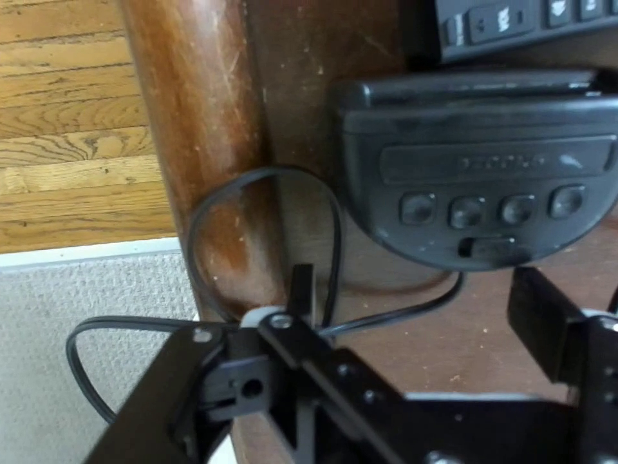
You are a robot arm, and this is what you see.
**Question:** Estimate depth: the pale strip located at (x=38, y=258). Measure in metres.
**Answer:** 0.967 m.

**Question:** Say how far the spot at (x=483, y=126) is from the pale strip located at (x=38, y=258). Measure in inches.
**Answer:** 40.3 in.

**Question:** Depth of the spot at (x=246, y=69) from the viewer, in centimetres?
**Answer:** 16.5 cm.

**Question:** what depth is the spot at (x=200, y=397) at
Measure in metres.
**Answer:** 0.099 m.

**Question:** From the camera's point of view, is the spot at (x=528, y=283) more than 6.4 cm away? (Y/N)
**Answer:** Y.

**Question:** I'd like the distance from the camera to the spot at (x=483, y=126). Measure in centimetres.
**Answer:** 13.6 cm.

